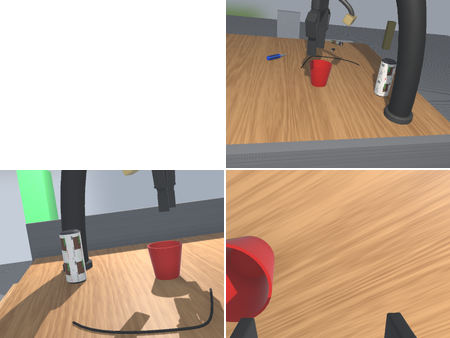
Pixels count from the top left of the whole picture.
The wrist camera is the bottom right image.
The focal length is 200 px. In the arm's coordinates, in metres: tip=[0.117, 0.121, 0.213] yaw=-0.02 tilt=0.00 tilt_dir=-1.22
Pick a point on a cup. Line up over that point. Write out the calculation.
Cup: pixel (232, 278)
Going straight down, the gripper lands at: (318, 253)
Gap right in the image: about -0.110 m
Gap up in the image: about -0.022 m
Image right, in the arm's axes = (cos(yaw), sin(yaw)) = (cos(-0.02), sin(-0.02)) = (1.000, -0.020)
Image up, in the arm's axes = (-sin(yaw), cos(yaw)) = (0.020, 1.000)
Move = gap right * image right + gap up * image up = -0.110 * (1.000, -0.020) + (-0.022) * (0.020, 1.000) = (-0.110, -0.020) m
Goal = tip + move = (0.117, 0.121) + (-0.110, -0.020) = (0.007, 0.101) m
Distance to move = sqrt((-0.110)^2 + (-0.020)^2) = 0.112 m
Lined up before moving (within 0.02 m)? 0.112 >= 0.02, so no
